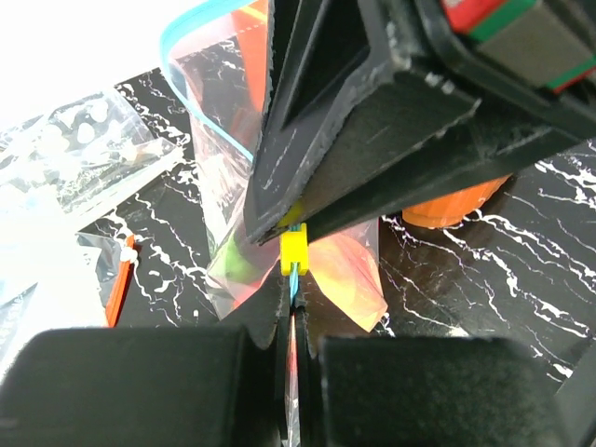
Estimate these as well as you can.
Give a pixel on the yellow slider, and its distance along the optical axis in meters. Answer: (293, 252), 0.120 m
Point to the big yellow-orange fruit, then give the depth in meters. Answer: This image doesn't seem to have a big yellow-orange fruit in it.
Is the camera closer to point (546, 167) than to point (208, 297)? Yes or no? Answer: No
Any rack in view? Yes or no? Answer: No
